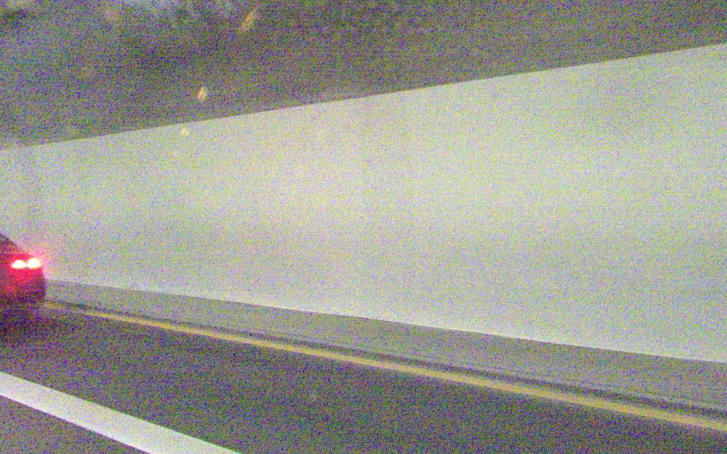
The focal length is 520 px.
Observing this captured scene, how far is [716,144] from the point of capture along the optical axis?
4.99 metres

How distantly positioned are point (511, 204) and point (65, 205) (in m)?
10.5

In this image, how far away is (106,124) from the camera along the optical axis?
10.6 m

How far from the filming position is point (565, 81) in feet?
18.4

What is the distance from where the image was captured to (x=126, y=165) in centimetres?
1070

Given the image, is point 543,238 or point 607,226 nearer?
point 607,226

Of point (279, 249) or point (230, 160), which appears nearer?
point (279, 249)

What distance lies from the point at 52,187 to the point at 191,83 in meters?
5.89

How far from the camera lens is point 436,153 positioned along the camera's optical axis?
6.75 meters

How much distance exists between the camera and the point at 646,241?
5.37 metres

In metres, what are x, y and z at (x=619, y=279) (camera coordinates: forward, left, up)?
(5.47, -2.75, -0.55)

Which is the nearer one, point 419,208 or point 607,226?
point 607,226

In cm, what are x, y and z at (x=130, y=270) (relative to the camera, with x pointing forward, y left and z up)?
(1055, 457, -82)

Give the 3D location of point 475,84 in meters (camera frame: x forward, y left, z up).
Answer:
(6.19, -1.36, 1.66)

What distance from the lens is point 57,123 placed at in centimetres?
1161

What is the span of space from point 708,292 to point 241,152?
6.88 metres

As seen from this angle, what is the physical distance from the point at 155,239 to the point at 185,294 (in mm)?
1528

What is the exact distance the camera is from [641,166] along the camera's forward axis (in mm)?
5389

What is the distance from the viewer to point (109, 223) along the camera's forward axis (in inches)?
442

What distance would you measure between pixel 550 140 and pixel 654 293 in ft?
6.33

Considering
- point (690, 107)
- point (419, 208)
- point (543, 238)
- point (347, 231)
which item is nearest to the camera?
point (690, 107)

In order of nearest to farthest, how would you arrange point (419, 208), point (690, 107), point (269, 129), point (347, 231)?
point (690, 107)
point (419, 208)
point (347, 231)
point (269, 129)

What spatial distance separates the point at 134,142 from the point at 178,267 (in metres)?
2.60
